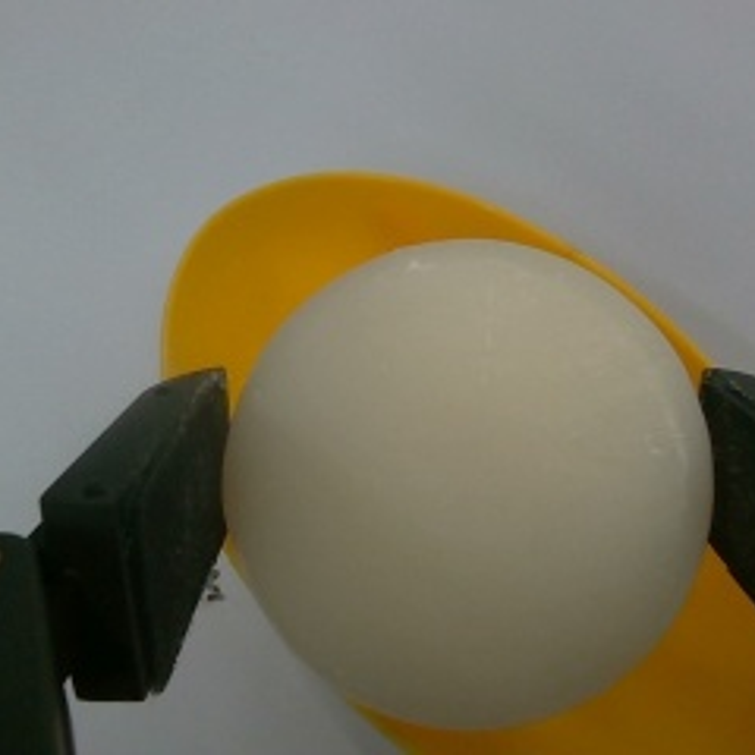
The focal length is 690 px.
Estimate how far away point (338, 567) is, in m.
0.08
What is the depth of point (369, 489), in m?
0.08
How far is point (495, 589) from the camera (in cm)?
7.7
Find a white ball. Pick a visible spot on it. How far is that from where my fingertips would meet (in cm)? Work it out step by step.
Where the fingertips would meet: at (461, 416), depth ≈ 11.2 cm
White ball: at (467, 467), depth ≈ 7.8 cm
Ahead = object depth - fingertip depth = 7.8 - 11.2 = -3.4 cm
Right of the fingertips ≈ -0.2 cm
Down from the fingertips ≈ 0.4 cm
Straight-line distance = sqrt(ahead^2 + right^2 + down^2) = sqrt((-3.4)^2 + (-0.2)^2 + 0.4^2) = 3.4 cm
